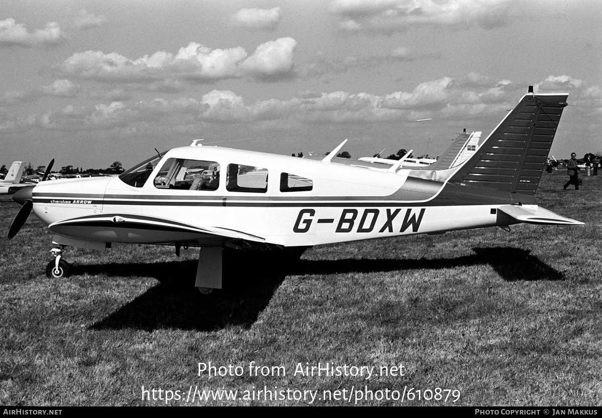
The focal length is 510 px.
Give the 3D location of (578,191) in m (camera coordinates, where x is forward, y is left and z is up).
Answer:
(22.16, -11.98, 0.74)

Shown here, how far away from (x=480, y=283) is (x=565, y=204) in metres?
11.6

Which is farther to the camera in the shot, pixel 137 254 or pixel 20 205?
pixel 20 205

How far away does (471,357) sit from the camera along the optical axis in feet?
16.6

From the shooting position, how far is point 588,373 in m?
4.62

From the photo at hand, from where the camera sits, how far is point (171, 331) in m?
5.92

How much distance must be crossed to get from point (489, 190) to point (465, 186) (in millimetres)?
394

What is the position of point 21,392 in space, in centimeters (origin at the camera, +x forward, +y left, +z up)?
(446, 243, -160)

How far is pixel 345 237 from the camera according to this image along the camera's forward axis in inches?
311

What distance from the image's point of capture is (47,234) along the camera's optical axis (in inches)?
514

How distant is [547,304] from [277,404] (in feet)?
13.0

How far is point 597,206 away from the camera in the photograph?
52.7ft

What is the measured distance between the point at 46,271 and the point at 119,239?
2.89 m

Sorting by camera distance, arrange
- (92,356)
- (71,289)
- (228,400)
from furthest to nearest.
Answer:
(71,289) > (92,356) > (228,400)

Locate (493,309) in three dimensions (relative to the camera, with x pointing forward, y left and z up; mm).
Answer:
(6344, -2388, -1248)

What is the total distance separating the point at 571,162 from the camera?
24.6 m

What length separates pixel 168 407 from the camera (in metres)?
4.29

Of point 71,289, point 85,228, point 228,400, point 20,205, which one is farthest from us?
point 20,205

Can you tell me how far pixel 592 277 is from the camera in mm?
7547

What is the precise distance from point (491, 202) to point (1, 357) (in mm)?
6835

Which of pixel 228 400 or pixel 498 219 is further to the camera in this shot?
pixel 498 219

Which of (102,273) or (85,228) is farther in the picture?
(102,273)

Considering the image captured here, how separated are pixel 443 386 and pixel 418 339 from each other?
1017mm
